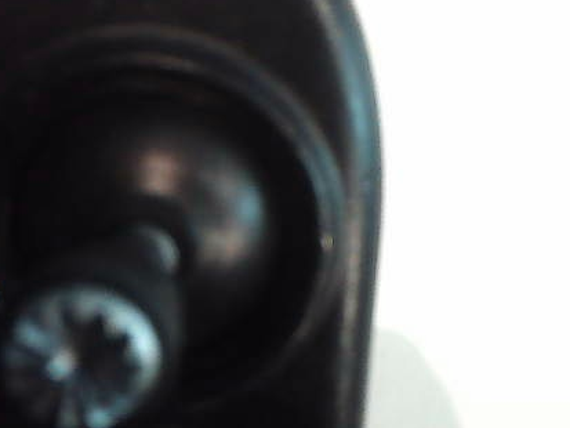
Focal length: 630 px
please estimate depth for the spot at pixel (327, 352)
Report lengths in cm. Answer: Around 5.6 cm
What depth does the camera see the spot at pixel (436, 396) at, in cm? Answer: Around 10.5 cm
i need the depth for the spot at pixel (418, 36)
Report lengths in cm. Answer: Around 8.5 cm
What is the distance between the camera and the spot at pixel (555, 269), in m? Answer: Around 0.099 m
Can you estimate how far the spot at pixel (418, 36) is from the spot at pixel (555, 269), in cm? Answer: Around 4.2 cm
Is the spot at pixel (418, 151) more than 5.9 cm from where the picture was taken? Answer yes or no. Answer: Yes
